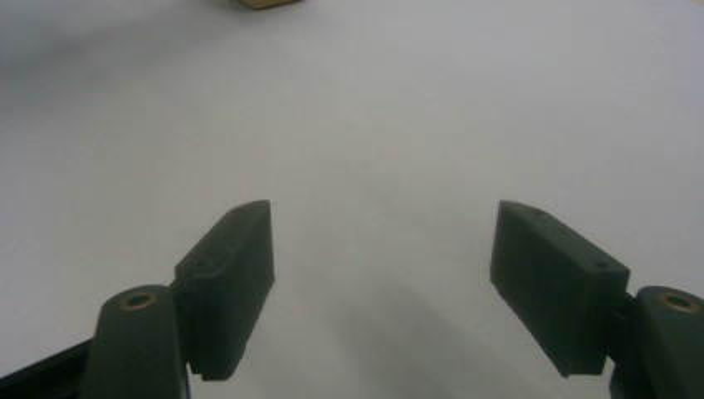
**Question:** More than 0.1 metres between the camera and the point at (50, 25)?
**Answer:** Yep

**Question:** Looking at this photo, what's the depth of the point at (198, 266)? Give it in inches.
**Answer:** About 2.7 inches

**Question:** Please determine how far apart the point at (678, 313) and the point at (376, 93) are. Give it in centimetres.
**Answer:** About 17.6 centimetres

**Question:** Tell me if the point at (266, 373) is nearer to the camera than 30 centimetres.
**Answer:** Yep

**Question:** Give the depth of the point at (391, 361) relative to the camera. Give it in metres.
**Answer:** About 0.120 metres

